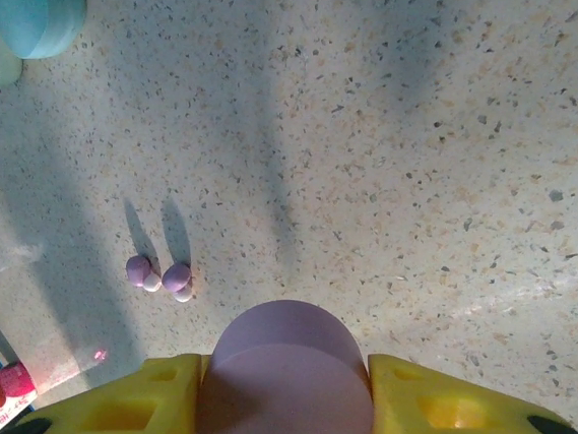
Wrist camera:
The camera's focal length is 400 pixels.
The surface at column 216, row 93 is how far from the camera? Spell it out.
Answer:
Nineteen centimetres.
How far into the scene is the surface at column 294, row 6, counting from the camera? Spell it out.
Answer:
Fifteen centimetres.
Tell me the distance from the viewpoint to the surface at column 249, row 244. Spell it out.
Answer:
Twenty-one centimetres.
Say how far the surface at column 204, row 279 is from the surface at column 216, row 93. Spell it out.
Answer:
Eleven centimetres.
